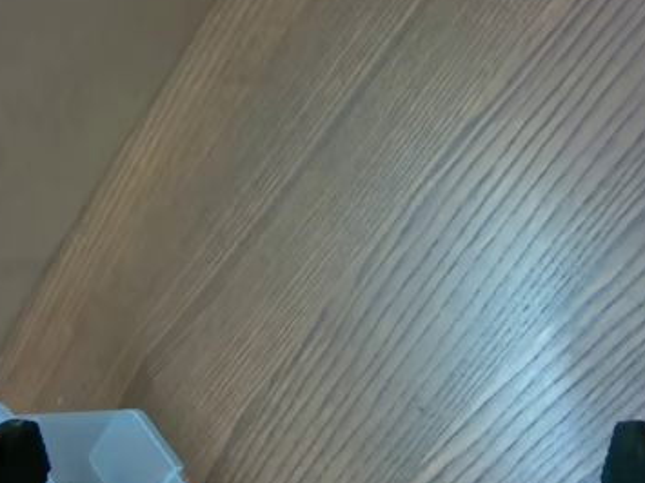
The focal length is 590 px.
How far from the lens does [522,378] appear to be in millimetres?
359

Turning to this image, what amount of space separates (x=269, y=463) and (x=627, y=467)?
381mm

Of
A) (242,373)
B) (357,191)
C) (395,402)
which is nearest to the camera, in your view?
(395,402)

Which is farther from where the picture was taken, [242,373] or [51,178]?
[51,178]

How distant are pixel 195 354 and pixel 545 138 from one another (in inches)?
12.13

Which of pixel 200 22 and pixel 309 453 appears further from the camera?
pixel 200 22

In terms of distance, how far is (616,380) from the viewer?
0.335 m

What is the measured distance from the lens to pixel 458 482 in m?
0.372

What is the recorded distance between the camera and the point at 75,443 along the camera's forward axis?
0.500 m

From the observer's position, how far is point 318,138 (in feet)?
1.441

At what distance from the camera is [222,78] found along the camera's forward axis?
0.487 meters

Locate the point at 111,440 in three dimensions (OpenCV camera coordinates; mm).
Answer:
(-182, 171, 505)

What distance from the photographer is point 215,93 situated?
48.9cm

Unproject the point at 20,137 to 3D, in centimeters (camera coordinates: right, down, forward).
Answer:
(-24.1, -8.4, 46.6)

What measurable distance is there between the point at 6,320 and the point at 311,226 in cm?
34.6

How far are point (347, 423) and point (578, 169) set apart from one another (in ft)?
0.737

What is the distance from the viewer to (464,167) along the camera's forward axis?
0.386 meters

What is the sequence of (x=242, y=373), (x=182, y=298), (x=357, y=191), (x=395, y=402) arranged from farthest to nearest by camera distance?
1. (x=182, y=298)
2. (x=242, y=373)
3. (x=357, y=191)
4. (x=395, y=402)

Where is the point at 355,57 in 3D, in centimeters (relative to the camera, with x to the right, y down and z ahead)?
(2.4, -13.5, 43.1)

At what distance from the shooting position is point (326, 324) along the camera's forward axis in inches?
16.70

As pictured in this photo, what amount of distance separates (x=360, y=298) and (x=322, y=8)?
0.222m

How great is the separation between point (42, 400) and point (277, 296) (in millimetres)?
281

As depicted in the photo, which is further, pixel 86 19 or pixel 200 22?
pixel 200 22
